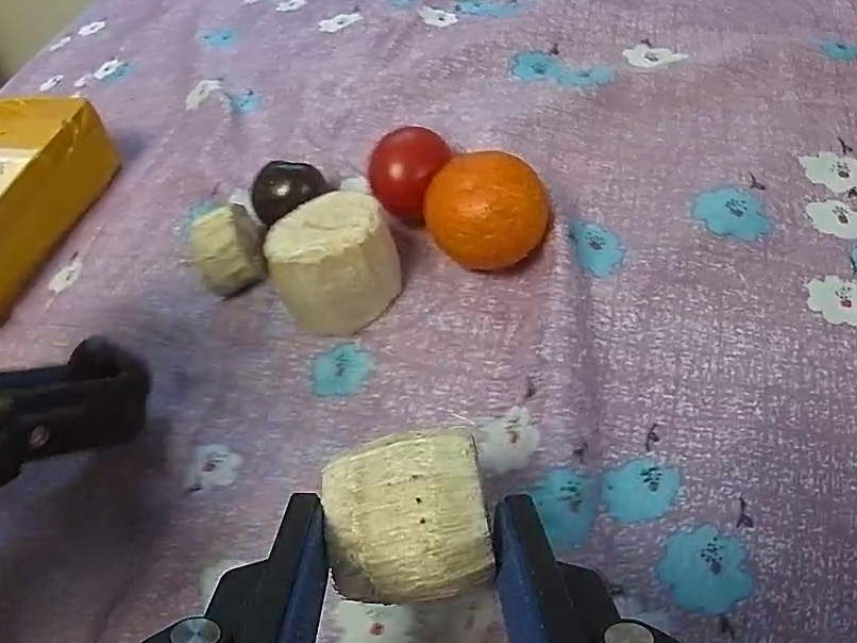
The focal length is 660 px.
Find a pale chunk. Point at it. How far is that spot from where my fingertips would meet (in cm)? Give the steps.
Where the fingertips would meet: pixel (408, 523), depth ≈ 12.9 cm
Pale chunk: pixel (406, 528), depth ≈ 10.7 cm
Ahead = object depth − fingertip depth = 10.7 − 12.9 = -2.2 cm
Right of the fingertips ≈ 0.0 cm
Down from the fingertips ≈ -0.5 cm
Distance = √(ahead² + right² + down²) = √((-2.2)² + 0.0² + (-0.5)²) = 2.3 cm
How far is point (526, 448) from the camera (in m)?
0.15
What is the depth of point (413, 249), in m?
0.21
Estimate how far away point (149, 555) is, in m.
0.16
